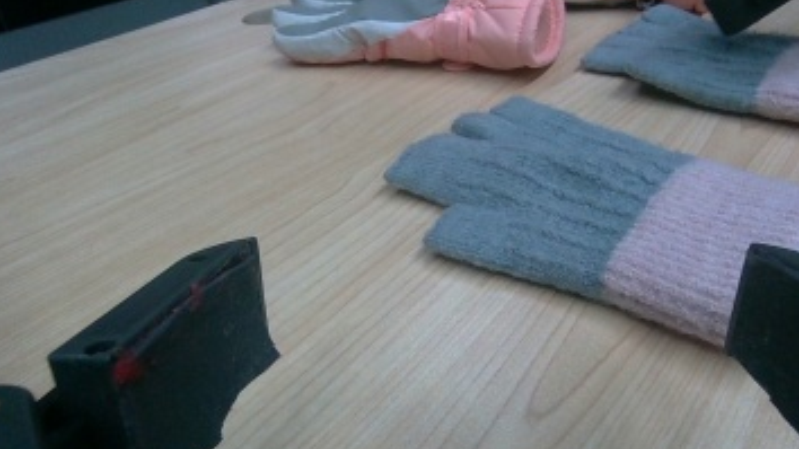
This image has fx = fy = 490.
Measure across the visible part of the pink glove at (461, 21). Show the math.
Real span ≈ 19.9 cm
Endpoints: (274, 21), (563, 21)
Apparent span = 563 − 274 = 289 px
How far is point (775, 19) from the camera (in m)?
0.343
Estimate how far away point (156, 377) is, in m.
0.065
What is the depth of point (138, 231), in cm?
20.9
